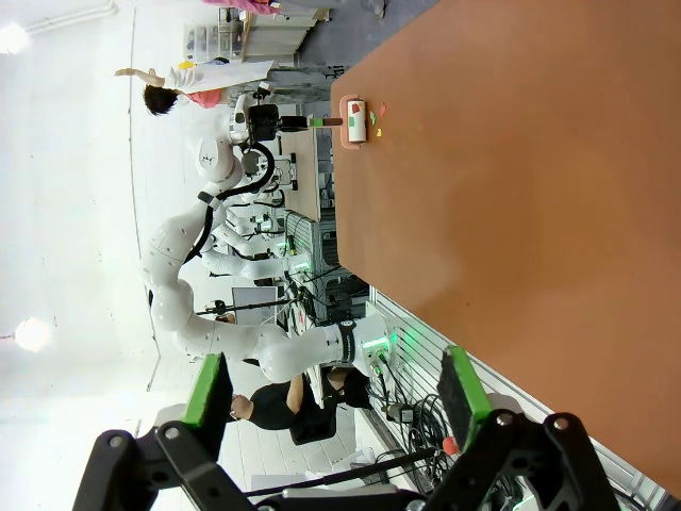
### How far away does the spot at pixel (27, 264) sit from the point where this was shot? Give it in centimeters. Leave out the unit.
285.8

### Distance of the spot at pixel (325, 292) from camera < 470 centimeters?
Yes.

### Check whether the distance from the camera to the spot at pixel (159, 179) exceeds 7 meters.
No.

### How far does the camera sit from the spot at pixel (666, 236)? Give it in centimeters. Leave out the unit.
26.8

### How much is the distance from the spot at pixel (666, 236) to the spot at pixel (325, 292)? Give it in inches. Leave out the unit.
82.9

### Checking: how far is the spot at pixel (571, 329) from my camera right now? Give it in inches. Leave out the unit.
16.0

